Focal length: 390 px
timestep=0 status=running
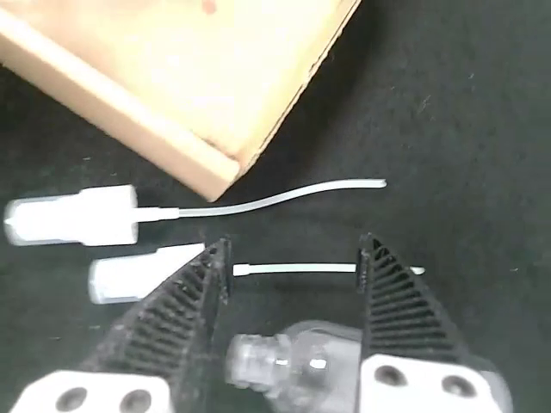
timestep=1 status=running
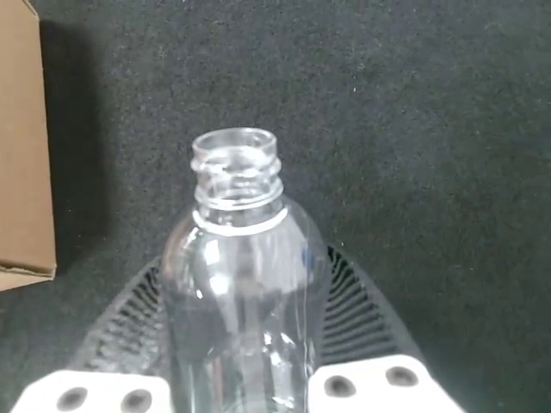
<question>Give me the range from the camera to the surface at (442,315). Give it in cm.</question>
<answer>16.3 centimetres.</answer>
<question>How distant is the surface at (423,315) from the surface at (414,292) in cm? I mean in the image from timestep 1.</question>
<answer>1.0 centimetres.</answer>
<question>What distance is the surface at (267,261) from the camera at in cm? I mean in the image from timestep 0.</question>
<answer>17.8 centimetres.</answer>
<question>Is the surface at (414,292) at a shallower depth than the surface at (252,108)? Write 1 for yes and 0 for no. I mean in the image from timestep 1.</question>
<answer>1</answer>
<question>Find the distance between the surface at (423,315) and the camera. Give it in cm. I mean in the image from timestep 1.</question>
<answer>16.3 centimetres.</answer>
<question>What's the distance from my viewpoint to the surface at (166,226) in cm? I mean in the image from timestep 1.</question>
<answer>18.3 centimetres.</answer>
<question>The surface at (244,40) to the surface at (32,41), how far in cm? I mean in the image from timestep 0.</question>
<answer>9.8 centimetres.</answer>
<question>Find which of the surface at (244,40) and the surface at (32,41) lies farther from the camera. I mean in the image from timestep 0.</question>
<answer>The surface at (244,40).</answer>
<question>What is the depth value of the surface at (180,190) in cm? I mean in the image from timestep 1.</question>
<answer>18.7 centimetres.</answer>
